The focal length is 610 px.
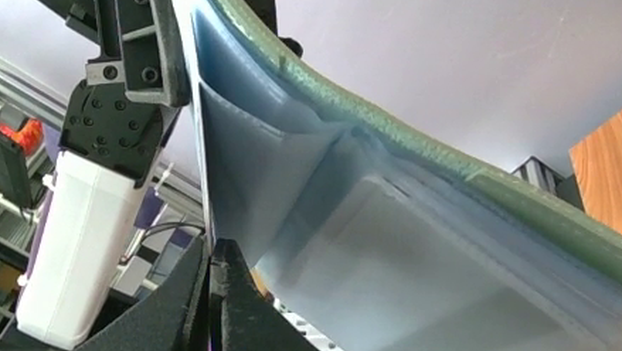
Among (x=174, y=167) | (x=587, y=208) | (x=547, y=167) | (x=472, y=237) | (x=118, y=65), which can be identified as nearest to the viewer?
(x=472, y=237)

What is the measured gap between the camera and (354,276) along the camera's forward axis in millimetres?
153

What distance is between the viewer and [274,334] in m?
0.087

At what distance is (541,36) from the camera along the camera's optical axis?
622mm

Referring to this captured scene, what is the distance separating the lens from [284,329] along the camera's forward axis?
90 millimetres

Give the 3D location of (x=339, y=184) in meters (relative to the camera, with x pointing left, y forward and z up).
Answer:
(-0.006, 0.134, -0.002)

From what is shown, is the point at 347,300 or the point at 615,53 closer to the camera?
the point at 347,300

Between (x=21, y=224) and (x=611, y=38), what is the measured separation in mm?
4321

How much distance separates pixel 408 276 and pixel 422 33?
20.81 inches

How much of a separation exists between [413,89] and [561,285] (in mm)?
564

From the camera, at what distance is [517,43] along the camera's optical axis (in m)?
0.631

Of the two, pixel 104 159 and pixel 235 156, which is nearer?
pixel 235 156

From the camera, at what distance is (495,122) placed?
68.8 centimetres

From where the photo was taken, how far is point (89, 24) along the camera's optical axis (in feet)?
1.043

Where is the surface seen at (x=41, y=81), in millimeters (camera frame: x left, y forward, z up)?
(339, 733, 119)

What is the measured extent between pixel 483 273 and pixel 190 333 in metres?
0.070

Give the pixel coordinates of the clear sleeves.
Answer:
[397, 263]

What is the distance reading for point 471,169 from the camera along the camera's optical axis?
4.73 inches
